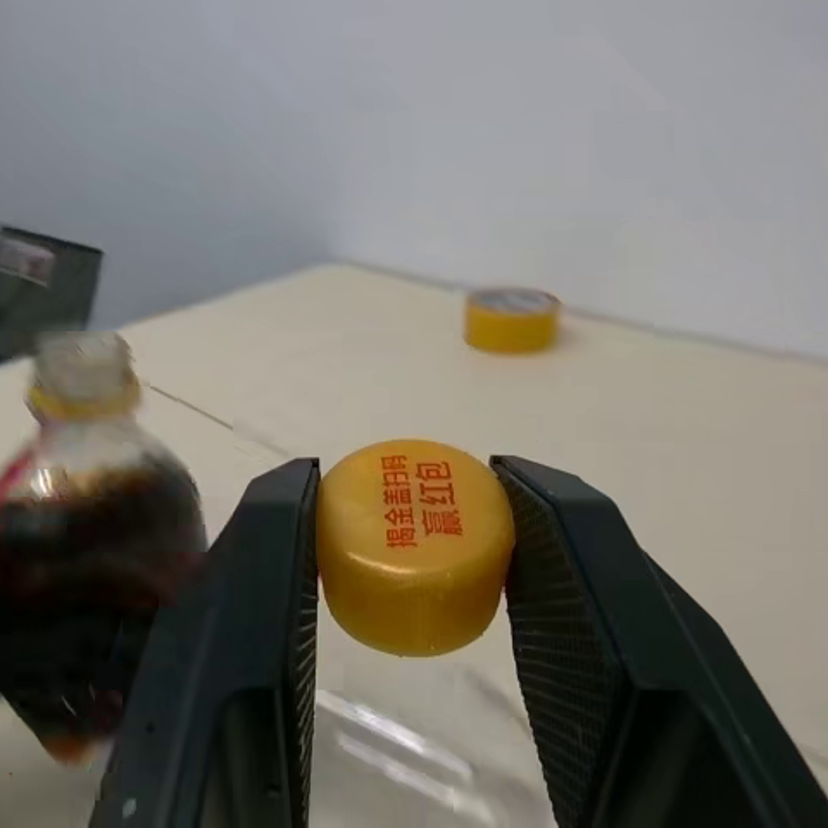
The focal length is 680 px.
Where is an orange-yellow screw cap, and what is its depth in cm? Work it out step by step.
Location: (414, 516)
Opposite edges: (415, 440), (415, 654)
Apparent size = 654 - 440 = 214 px
Physical size ≈ 3.0 cm
Depth = focal length × physical size / apparent size = 680 × 3.0 / 214 = 9.5 cm
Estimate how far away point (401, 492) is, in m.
0.092
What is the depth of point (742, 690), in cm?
6.0
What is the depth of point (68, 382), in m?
0.194
